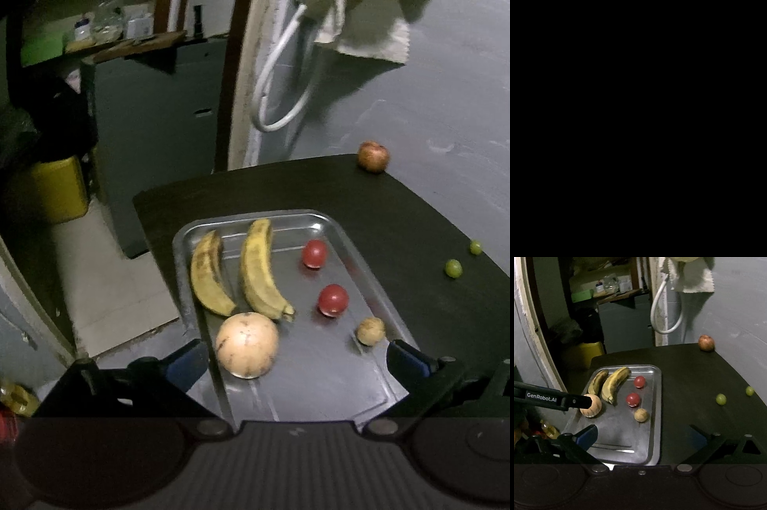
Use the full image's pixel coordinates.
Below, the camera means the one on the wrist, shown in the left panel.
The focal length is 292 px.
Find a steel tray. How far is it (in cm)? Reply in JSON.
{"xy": [355, 280], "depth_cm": 32.8}
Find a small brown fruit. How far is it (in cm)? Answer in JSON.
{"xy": [370, 330], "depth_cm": 26.2}
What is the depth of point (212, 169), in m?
1.153
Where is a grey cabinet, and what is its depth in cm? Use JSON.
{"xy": [157, 149], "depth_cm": 91.2}
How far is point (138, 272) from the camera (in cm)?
112.9
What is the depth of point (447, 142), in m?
0.439
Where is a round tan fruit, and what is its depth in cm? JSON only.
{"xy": [248, 345], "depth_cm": 20.4}
